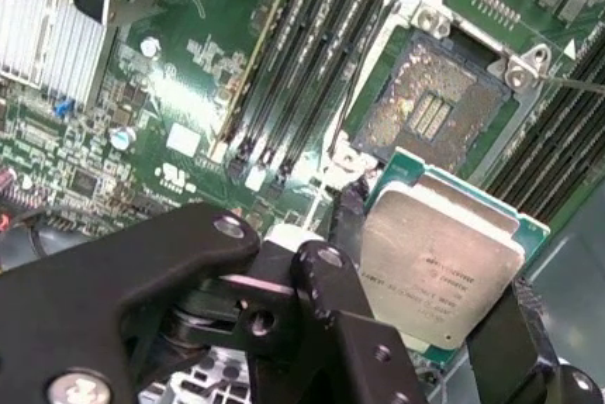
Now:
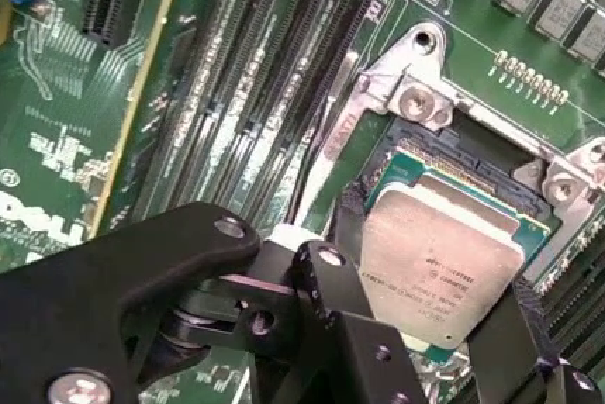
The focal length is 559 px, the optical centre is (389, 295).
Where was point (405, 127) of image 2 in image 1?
[421, 36]
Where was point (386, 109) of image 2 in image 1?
[409, 24]
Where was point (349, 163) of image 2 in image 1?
[385, 63]
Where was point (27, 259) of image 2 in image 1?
[172, 129]
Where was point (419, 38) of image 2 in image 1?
out of view
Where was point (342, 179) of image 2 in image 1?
[381, 72]
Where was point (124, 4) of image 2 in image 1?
out of view
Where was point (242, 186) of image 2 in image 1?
[318, 76]
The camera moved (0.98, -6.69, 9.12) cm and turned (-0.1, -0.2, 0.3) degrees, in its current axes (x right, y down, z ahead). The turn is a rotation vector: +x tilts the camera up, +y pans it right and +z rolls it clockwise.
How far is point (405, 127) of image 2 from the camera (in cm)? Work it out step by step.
In image 1: (421, 36)
Lens distortion: small
Corrected for the turn = (421, 36) rotated by (0.1, 0.2, -0.3) degrees = (422, 35)
Shift in y = 35 - 127 = -92 px
Pixels from centre = 35 - 295 = -260 px
Depth = (focal length · move down - pixels from centre · move ahead) / shift = (559 · (-6.69) - (-260) · 9.12) / (-92) = (-3739.71 - (-2371.2)) / (-92) = -1368.51 / (-92) = 14.9 cm
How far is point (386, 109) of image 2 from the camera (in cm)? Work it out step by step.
In image 1: (409, 24)
Lens distortion: small
Corrected for the turn = (409, 24) rotated by (0.1, 0.2, -0.3) degrees = (410, 23)
Shift in y = 23 - 109 = -86 px
Pixels from centre = 23 - 295 = -272 px
Depth = (focal length · move down - pixels from centre · move ahead) / shift = (559 · (-6.69) - (-272) · 9.12) / (-86) = (-3739.71 - (-2480.64)) / (-86) = -1259.07 / (-86) = 14.6 cm
